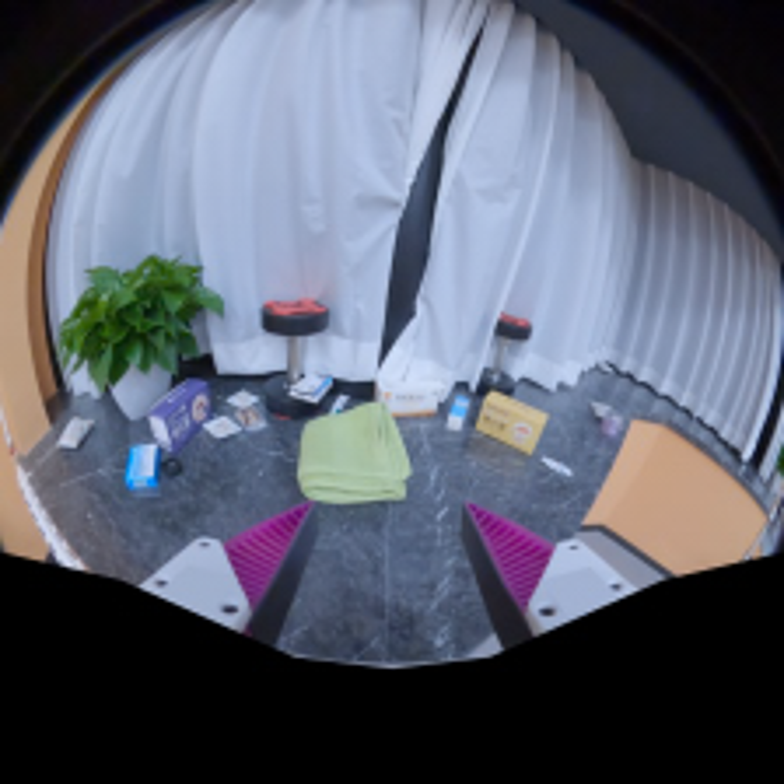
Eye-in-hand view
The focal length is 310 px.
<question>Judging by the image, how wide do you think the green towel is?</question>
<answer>19.4 cm.</answer>
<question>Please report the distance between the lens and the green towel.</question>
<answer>56.4 cm.</answer>
